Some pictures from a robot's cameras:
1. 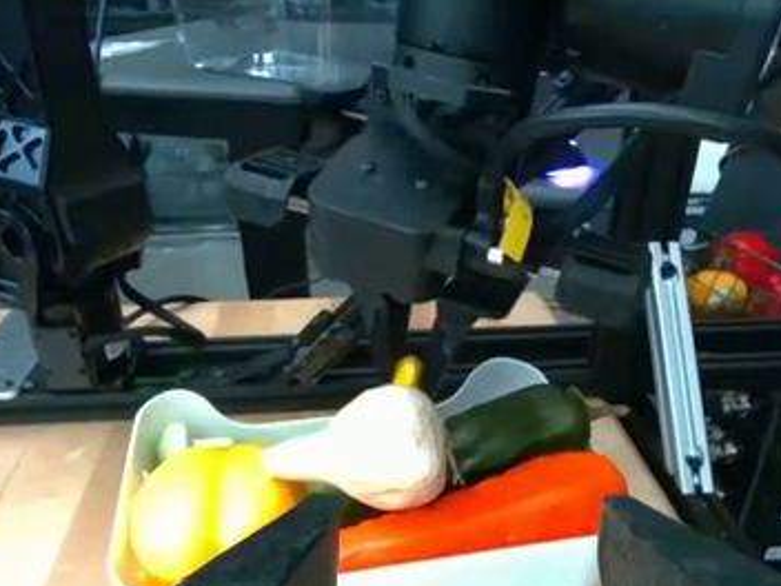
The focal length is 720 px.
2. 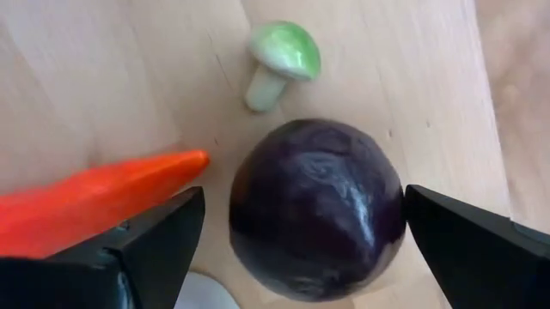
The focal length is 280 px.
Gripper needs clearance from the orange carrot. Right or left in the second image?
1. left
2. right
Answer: 2
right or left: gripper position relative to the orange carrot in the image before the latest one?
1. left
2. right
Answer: 1
